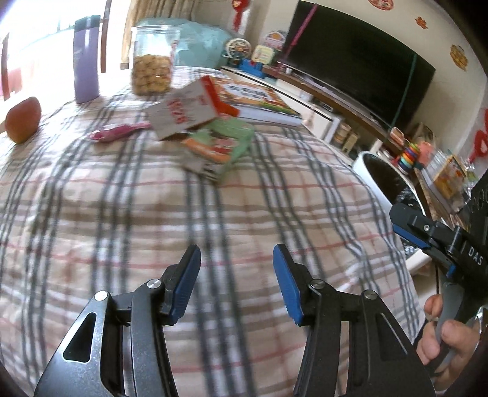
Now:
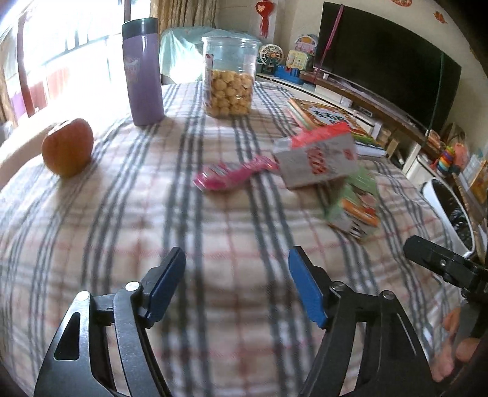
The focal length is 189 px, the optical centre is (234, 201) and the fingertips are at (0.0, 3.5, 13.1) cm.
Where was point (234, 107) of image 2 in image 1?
[152, 84]
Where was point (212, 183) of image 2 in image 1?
[97, 136]
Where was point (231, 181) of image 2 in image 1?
[110, 134]
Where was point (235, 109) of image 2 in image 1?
[153, 86]
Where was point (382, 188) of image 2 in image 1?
[277, 146]
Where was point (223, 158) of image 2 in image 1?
[123, 122]
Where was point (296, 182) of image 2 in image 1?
[165, 133]
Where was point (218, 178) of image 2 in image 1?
[101, 132]
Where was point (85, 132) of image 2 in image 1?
[34, 109]
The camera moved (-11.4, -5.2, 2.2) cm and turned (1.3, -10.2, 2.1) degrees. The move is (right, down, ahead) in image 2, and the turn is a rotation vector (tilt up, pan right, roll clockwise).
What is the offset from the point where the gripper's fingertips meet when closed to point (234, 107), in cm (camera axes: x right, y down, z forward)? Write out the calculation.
In image 1: (152, 84)
Lens distortion: too large to triangulate
Depth by eye ≈ 30.3 cm
Right of the camera ≈ -0.1 cm
Down from the camera ≈ -16.5 cm
From the fingertips = (right, down, depth) - fingertips = (-0.1, -16.5, 30.3) - (0.0, 3.5, 13.1) = (-0.1, -20.0, 17.2) cm
Between the fingers? no
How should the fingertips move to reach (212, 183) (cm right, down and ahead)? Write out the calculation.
In image 1: (97, 136)
Lens distortion: too large to triangulate
Depth by eye ≈ 18.4 cm
Right of the camera = (x - centre x) * depth / focal length = (212 - 234) * 18.4 / 189 = -2.1 cm
Down from the camera = (y - centre y) * depth / focal length = (183 - 201) * 18.4 / 189 = -1.8 cm
From the fingertips = (right, down, depth) - fingertips = (-2.1, -1.8, 18.4) - (0.0, 3.5, 13.1) = (-2.1, -5.3, 5.3) cm
Between the fingers? no
